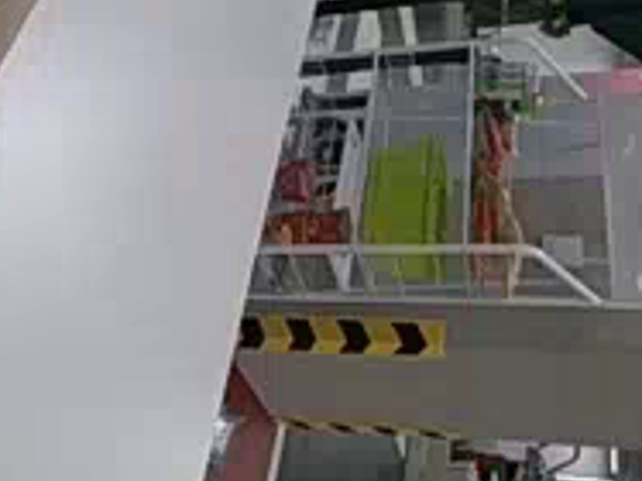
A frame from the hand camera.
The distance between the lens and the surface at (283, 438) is 11.3 feet.
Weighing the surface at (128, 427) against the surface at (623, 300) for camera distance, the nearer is the surface at (128, 427).
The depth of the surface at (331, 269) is 8.0 feet.
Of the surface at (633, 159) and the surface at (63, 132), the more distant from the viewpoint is the surface at (633, 159).
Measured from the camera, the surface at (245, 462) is 9.8 feet away.
